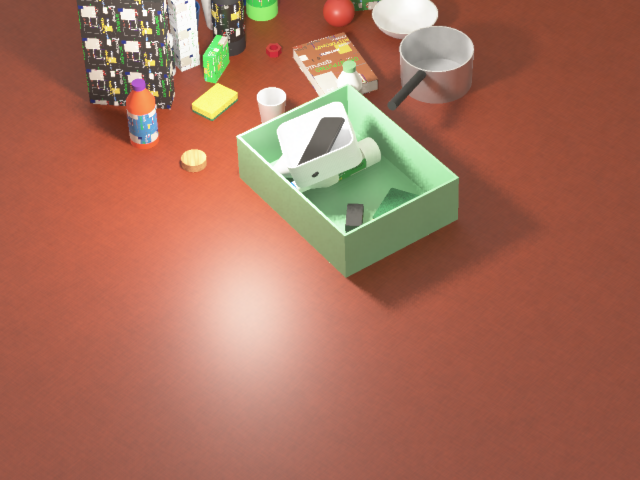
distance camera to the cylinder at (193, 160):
16 feet
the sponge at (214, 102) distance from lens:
16 feet
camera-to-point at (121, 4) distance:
16 feet
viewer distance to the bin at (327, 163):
15 feet
